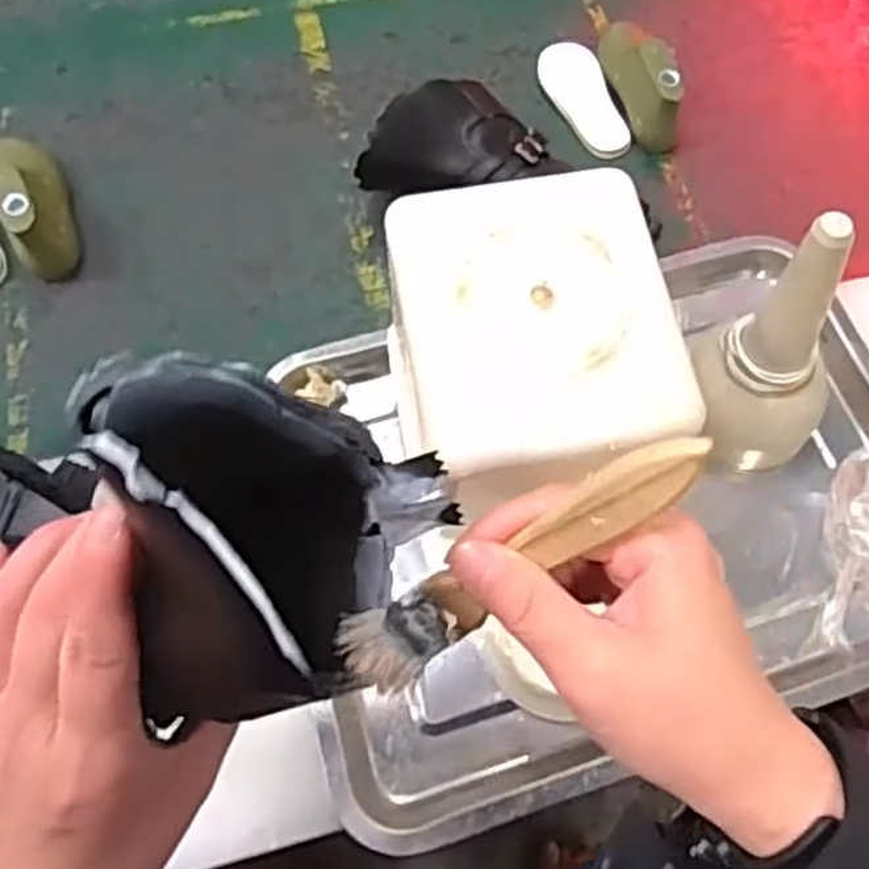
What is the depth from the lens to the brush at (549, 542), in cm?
27.1
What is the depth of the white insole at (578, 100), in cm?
78.0
